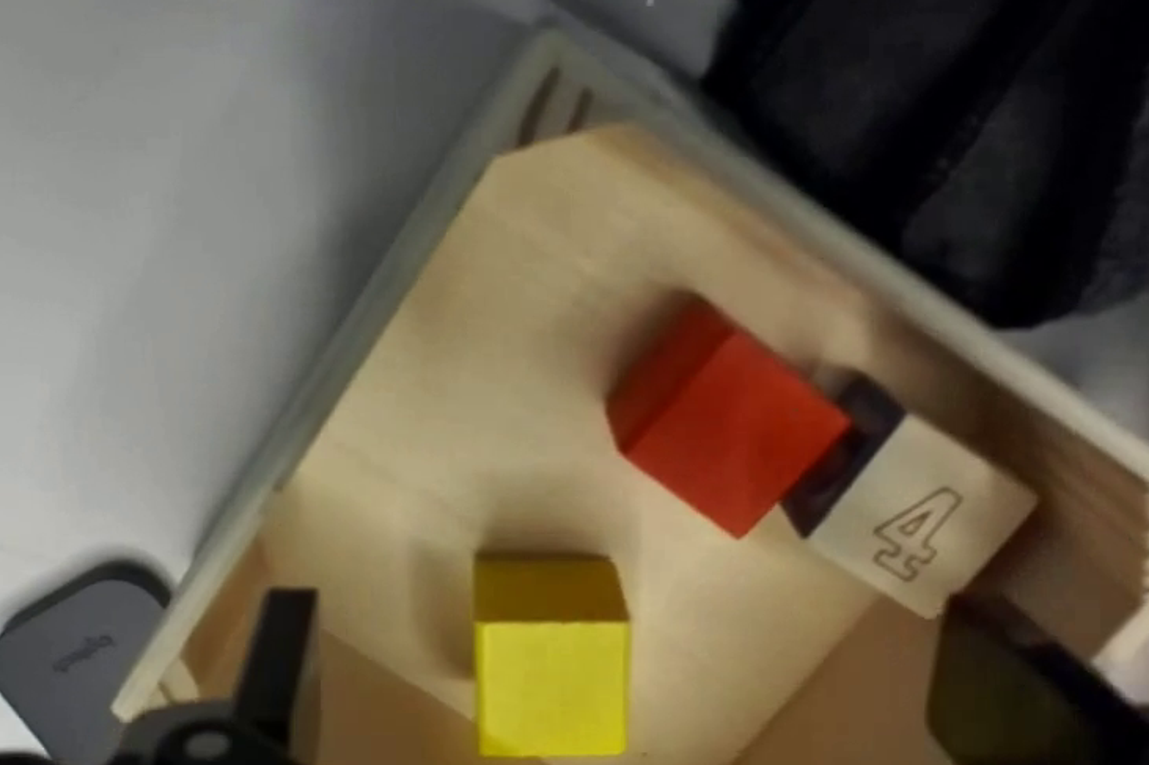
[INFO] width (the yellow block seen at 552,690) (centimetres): 3.0
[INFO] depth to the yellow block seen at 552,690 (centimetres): 22.3
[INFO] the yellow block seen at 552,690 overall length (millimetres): 43
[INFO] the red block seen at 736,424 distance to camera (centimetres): 20.5
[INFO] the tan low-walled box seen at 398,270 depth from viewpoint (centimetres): 18.8
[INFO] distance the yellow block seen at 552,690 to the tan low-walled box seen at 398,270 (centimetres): 8.7
